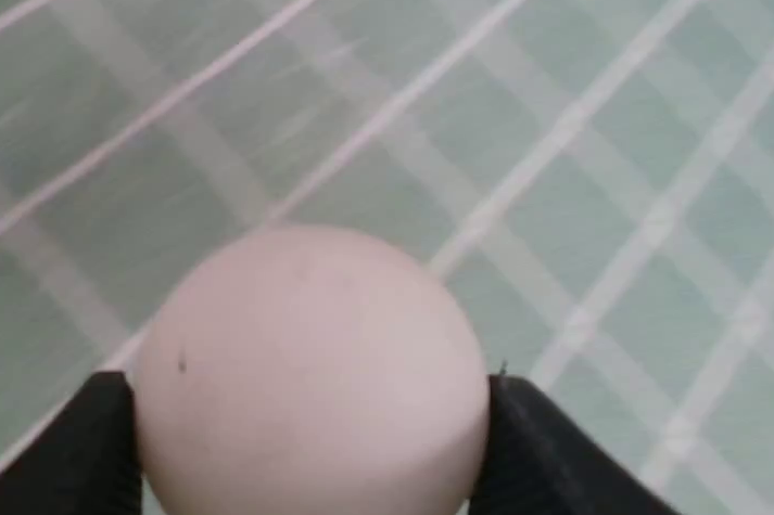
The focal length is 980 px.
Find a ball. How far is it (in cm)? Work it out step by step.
Pixel: (313, 380)
Edges: (136, 403), (487, 403)
Size in pixels = 487 - 136 = 351 px
Actual size ≈ 3.9 cm
Depth = focal length × actual size / size in pixels = 980 × 3.9 / 351 = 10.9 cm
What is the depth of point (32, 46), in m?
0.215
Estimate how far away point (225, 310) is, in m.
0.109
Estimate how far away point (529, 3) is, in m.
0.279
